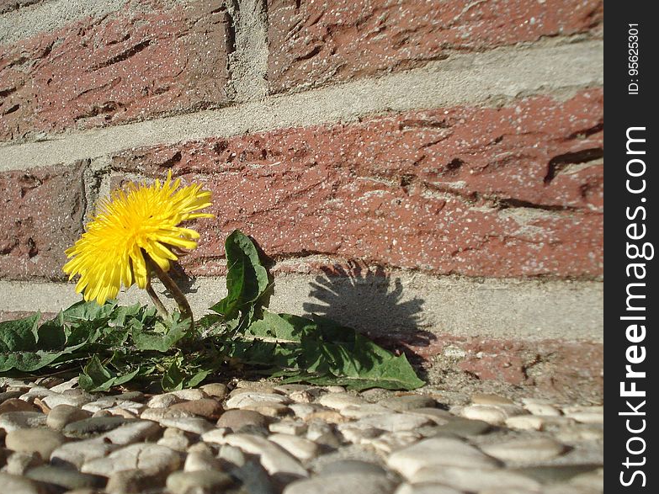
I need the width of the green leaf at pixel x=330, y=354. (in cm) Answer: approximately 1.8 cm
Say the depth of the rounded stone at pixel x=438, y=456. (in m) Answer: approximately 0.178 m
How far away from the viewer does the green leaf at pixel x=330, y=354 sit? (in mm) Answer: approximately 241 mm
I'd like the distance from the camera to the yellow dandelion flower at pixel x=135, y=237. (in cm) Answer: approximately 23.0 cm
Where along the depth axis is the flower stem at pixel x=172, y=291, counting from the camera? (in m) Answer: approximately 0.244 m
